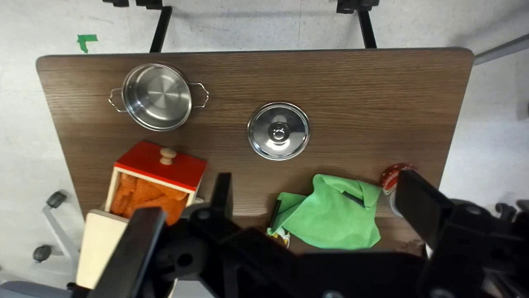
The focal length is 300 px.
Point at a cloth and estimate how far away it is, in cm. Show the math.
Pixel: (335, 219)
Edge pixels: (278, 203), (374, 220)
Span in the image = √((374 − 278)² + (220 − 203)²) = 97 px
True span ≈ 17.8 cm
Depth = focal length × true span / span in the image = 300 × 17.8 / 97 = 55.1 cm
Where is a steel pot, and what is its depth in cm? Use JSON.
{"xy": [157, 97], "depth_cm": 47.7}
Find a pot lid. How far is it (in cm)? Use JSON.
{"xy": [279, 131], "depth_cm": 49.3}
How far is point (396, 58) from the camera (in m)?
0.438
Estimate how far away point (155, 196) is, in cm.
47.6
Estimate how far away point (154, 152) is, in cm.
48.5
